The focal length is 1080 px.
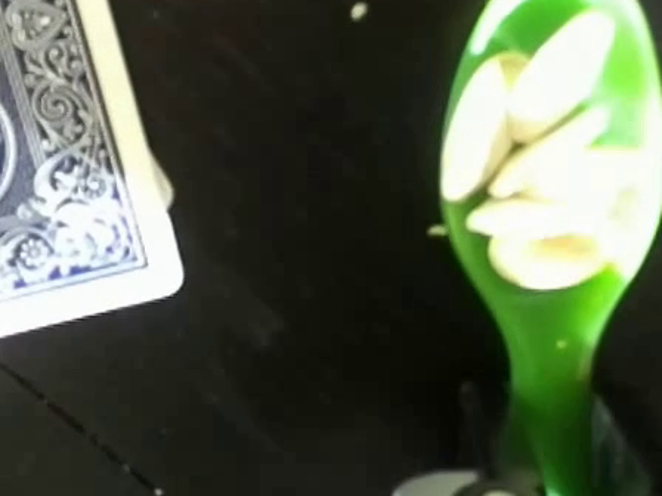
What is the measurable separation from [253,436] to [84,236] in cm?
4.2

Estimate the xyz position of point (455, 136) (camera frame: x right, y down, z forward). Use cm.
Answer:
(1.8, -1.6, 15.4)

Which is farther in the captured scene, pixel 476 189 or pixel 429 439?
pixel 429 439

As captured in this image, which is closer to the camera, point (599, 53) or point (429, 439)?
point (599, 53)

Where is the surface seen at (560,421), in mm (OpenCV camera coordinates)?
(34, 26, 157)

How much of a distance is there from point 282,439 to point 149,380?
24mm

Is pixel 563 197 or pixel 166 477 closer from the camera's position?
pixel 563 197

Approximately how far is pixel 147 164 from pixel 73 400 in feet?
0.13

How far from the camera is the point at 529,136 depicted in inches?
5.93

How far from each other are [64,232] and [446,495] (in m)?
0.07

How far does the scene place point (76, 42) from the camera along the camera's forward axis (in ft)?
0.54

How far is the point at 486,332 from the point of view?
0.573ft

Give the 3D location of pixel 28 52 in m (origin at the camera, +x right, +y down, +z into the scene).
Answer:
(-0.045, -0.029, 0.166)

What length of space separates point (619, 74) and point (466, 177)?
0.082 ft

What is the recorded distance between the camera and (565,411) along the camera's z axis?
0.516 ft

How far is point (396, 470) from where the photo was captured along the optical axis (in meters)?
0.18

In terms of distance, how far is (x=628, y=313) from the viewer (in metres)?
0.17

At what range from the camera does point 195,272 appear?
17.2 centimetres

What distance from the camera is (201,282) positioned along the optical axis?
0.17 metres

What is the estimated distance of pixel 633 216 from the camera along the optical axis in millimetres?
152

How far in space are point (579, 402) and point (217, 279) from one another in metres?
0.06
